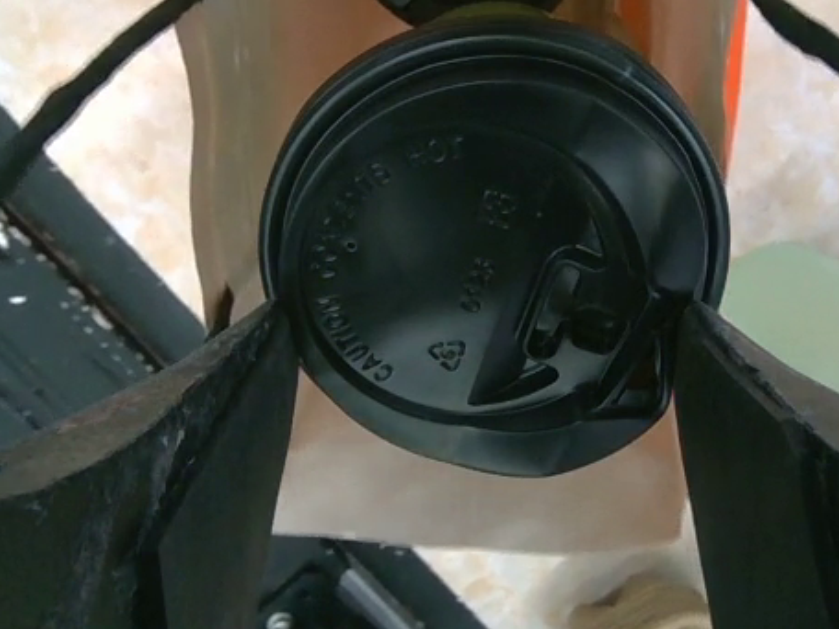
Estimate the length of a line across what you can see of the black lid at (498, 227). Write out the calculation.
True size ≈ 8.2 cm
Edge pixels: (394, 441), (594, 34)
Size in pixels = sqrt((594 - 394)^2 + (441 - 34)^2) = 453 px
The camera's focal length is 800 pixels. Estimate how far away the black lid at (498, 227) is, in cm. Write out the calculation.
Distance from the camera = focal length * true size / size in pixels = 800 * 8.2 / 453 = 14.5 cm
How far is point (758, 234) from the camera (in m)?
0.523
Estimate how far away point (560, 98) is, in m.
0.133
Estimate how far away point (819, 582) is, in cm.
7.6
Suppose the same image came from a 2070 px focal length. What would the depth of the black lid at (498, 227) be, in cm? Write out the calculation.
Distance from the camera = focal length * true size / size in pixels = 2070 * 8.2 / 453 = 37.5 cm
